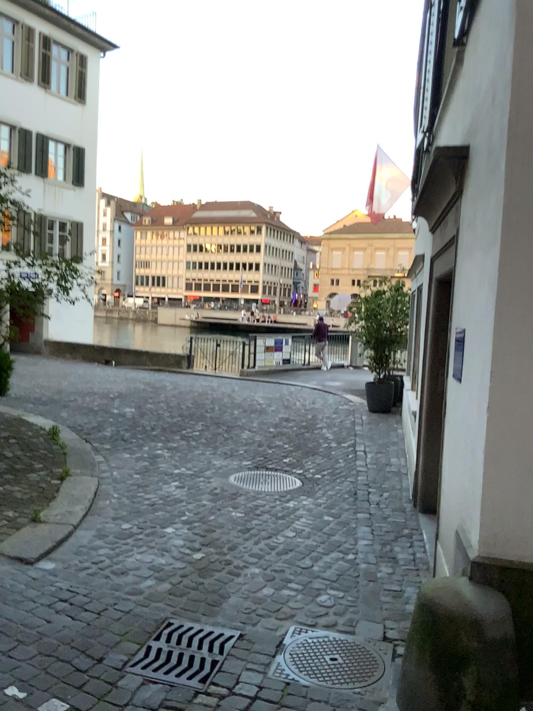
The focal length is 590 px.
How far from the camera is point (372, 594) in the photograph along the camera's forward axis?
343 centimetres

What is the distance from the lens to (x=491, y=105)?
2471mm

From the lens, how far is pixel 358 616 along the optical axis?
3.16 metres

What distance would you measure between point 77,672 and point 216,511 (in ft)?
7.24

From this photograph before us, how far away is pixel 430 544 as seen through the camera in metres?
4.18

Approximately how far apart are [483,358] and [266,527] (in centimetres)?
247

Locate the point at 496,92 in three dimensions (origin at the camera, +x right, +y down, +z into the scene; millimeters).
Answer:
(944, -1043, 2406)

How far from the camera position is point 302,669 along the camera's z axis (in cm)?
263

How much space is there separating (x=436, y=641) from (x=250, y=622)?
111 centimetres

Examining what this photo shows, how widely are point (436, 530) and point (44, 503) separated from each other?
9.08ft

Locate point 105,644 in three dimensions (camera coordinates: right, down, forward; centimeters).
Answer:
(-73, 135, 269)

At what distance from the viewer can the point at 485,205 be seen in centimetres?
251

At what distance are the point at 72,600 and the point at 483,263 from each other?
2591 millimetres

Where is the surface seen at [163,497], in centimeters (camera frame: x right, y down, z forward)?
(-83, 122, 481)

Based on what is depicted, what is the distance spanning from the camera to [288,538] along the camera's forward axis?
419cm

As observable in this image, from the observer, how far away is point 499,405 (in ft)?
7.62

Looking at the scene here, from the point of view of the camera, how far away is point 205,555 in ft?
12.4
